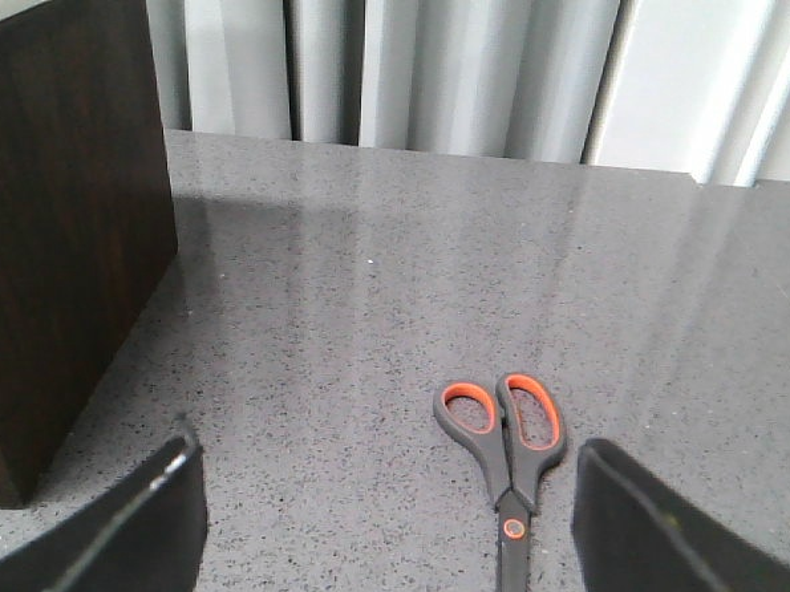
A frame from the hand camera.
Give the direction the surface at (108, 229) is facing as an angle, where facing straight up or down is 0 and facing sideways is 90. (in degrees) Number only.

88

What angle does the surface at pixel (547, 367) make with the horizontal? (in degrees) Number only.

0

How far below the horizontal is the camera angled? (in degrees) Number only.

35

